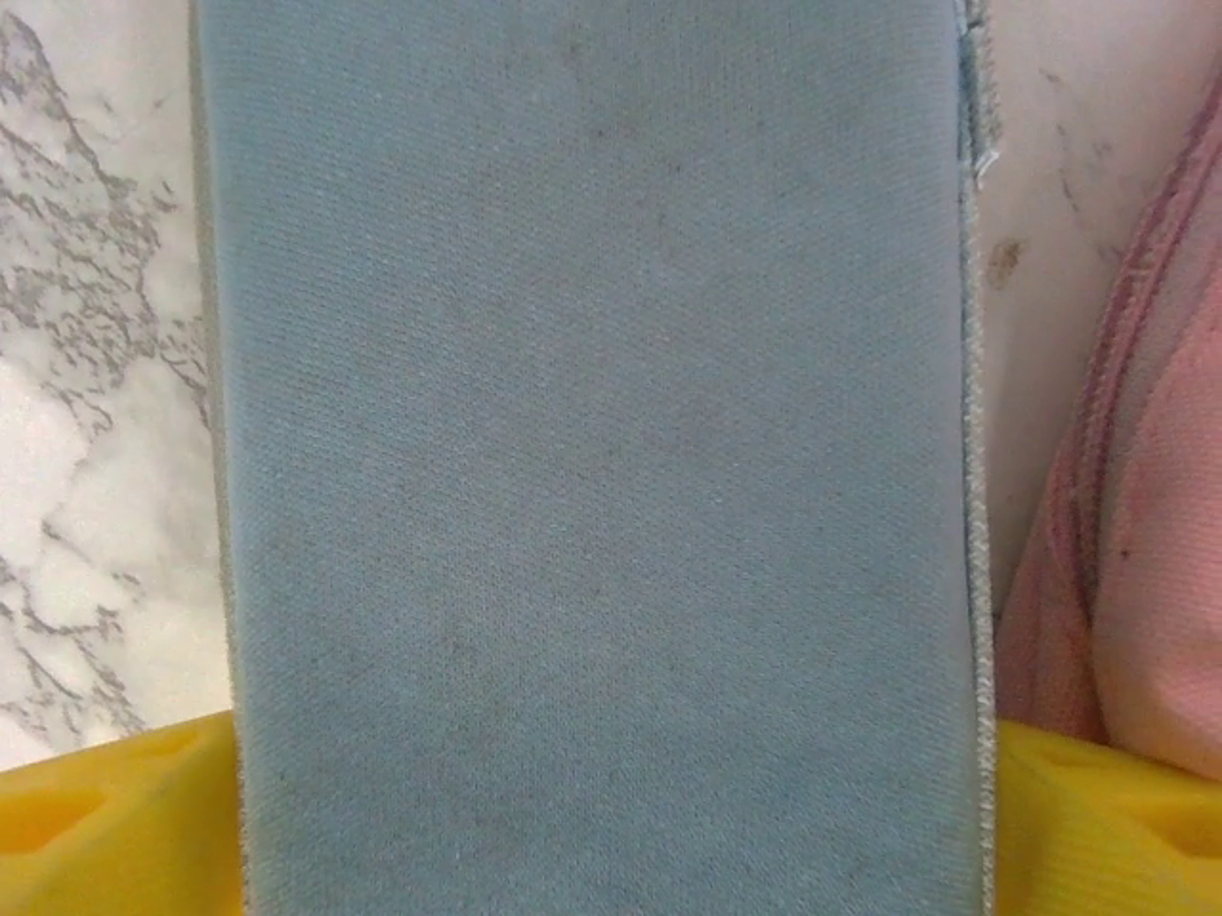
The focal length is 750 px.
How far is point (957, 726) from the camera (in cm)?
7.0
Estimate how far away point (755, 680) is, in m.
0.070
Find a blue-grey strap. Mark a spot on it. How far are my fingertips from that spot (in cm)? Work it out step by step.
Where the fingertips would meet: pixel (615, 754), depth ≈ 9.3 cm
Blue-grey strap: pixel (590, 458), depth ≈ 7.0 cm
Ahead = object depth - fingertip depth = 7.0 - 9.3 = -2.3 cm
Right of the fingertips ≈ -0.2 cm
Down from the fingertips ≈ -3.7 cm
Straight-line distance = √(ahead² + right² + down²) = √((-2.3)² + (-0.2)² + (-3.7)²) = 4.4 cm
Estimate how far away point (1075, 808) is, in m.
0.072
